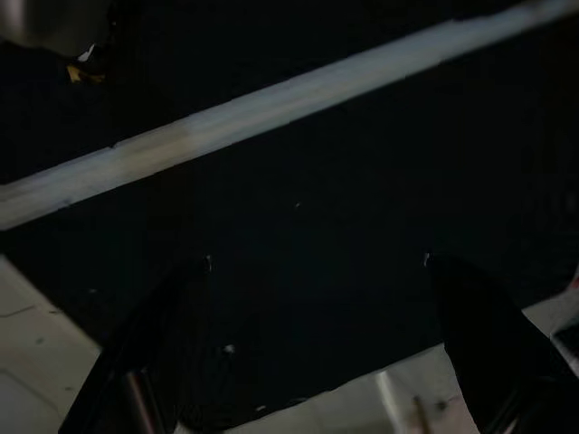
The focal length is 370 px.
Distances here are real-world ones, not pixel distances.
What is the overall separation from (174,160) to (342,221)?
0.749 ft

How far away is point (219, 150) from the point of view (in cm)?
39.4

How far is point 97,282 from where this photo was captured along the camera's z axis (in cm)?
46.0

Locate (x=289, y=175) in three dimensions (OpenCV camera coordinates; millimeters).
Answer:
(0, -43, 434)

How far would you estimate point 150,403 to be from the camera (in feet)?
0.226

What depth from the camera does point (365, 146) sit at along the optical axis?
43.9 cm

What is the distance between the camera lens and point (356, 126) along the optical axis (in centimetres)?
42.1

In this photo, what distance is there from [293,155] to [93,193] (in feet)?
0.722

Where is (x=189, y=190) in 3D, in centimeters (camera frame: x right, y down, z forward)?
(-11.3, -2.5, 41.3)

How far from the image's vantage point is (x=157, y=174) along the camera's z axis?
0.393 meters

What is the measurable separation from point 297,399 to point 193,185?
48.6 cm

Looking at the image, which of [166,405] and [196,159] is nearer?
[166,405]

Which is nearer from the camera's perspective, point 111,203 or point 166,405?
point 166,405

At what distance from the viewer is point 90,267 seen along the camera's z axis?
0.445 meters

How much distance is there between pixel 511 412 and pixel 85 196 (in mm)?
415

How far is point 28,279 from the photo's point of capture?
1.463 feet

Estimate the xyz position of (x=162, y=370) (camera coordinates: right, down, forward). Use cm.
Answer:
(-2.5, 3.1, 7.2)

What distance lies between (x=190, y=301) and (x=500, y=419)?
0.229 ft

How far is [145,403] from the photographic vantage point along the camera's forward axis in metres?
0.068
